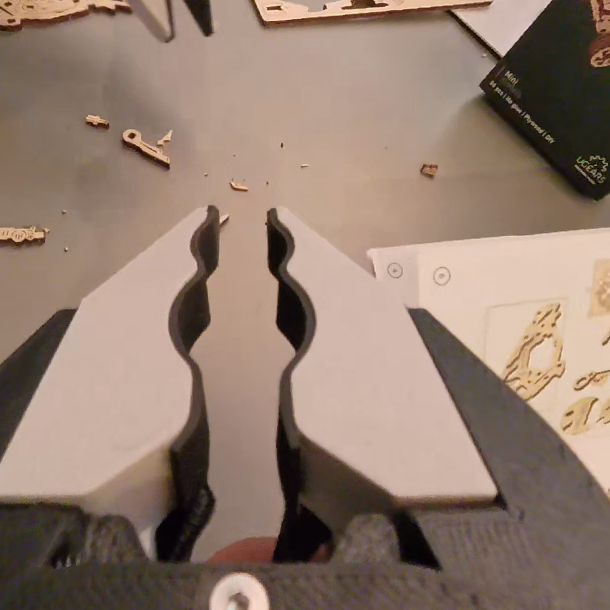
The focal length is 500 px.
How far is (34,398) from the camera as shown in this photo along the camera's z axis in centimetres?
7.3

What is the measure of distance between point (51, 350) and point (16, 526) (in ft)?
0.099

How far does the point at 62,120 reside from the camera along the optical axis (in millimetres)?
230

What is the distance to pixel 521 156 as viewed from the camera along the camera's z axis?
0.296 m

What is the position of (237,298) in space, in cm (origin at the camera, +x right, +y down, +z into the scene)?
(-3.2, -0.4, 21.6)

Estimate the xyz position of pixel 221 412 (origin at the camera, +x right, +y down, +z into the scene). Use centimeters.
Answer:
(-3.5, 4.0, 19.6)

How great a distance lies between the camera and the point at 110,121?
237mm

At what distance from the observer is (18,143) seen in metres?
0.219

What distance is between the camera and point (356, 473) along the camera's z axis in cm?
7.0

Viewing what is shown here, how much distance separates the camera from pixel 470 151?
0.288m

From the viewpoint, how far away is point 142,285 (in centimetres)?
9.6

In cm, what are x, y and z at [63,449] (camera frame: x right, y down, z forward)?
(-3.4, 1.9, 6.7)

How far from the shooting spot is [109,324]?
0.285 feet
